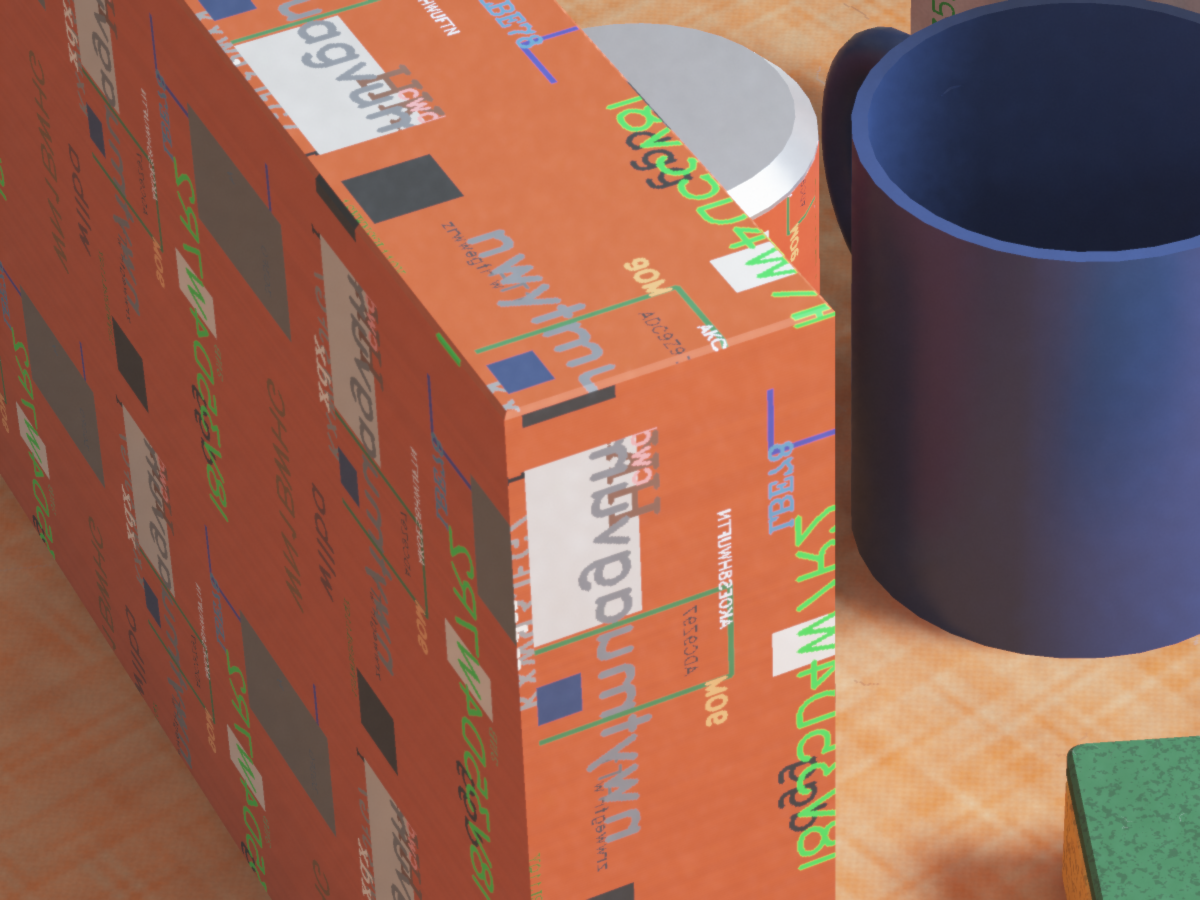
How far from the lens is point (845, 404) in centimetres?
97.9

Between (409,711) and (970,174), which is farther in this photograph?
(970,174)

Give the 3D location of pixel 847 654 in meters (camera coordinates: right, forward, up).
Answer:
(0.047, 0.919, -0.039)

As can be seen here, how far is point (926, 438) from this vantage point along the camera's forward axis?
89.8 centimetres

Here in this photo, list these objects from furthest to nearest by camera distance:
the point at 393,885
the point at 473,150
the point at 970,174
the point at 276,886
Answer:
1. the point at 970,174
2. the point at 276,886
3. the point at 393,885
4. the point at 473,150

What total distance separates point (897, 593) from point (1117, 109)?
10.4 centimetres

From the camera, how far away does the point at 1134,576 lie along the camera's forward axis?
0.90 metres

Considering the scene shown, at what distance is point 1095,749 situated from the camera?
0.85 metres

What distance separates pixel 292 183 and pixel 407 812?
11.0 cm

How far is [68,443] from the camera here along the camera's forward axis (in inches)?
35.69

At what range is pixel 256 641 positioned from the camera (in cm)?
82.4

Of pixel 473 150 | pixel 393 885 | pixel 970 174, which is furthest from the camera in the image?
pixel 970 174

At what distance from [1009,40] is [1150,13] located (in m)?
0.03

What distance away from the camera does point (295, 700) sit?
81.3 centimetres

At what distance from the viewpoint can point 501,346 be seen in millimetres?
677

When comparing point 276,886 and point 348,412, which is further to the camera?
point 276,886

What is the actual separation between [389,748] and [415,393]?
0.09 meters

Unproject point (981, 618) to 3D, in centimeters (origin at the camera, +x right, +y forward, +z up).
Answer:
(7.3, 91.6, -3.2)

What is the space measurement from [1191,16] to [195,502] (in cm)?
22.1

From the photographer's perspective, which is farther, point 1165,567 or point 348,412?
point 1165,567

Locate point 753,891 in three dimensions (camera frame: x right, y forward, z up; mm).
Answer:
(24, 745, -68)

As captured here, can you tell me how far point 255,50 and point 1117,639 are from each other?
0.827 feet

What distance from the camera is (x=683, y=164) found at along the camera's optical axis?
710 mm
